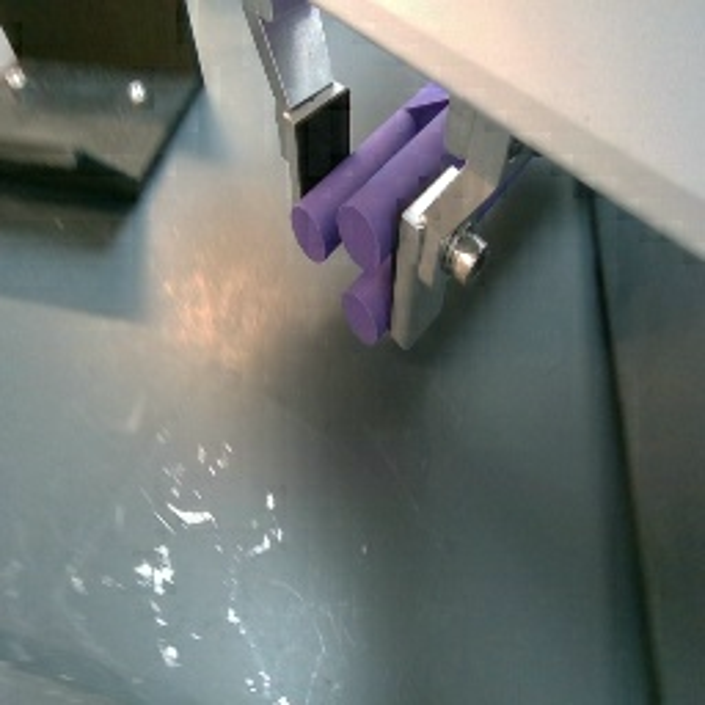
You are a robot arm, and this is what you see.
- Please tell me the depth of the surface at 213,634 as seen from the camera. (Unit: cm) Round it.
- about 12 cm
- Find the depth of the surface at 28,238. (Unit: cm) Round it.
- about 20 cm
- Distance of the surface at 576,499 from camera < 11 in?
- yes
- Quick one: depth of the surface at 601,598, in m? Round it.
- about 0.12 m
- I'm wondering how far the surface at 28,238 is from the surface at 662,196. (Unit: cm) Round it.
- about 23 cm
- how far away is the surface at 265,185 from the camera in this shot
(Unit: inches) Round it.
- about 8 in
